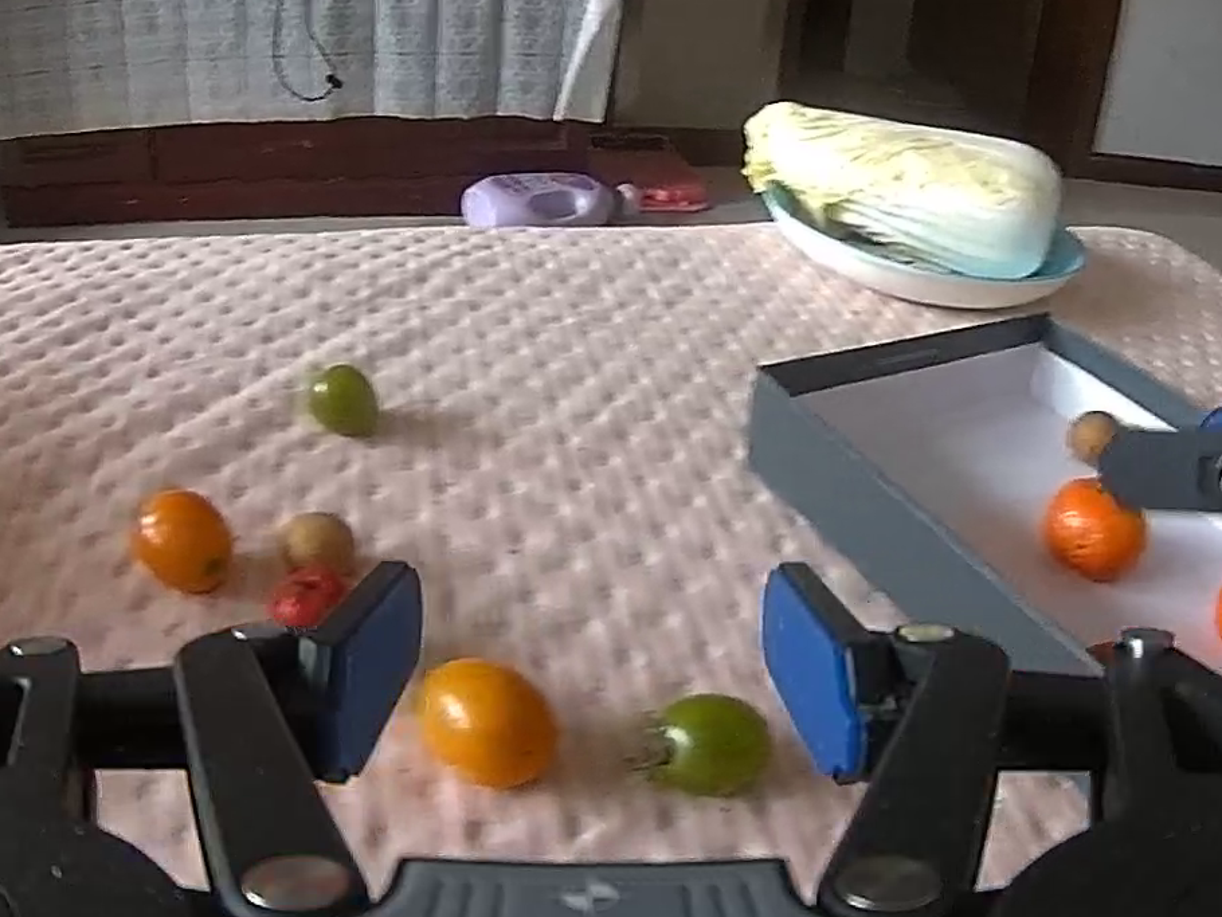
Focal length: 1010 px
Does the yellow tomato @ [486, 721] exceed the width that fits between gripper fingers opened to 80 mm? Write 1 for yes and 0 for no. 0
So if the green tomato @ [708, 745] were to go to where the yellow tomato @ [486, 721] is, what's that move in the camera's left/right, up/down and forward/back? 56 mm to the left, 9 mm up, 5 mm back
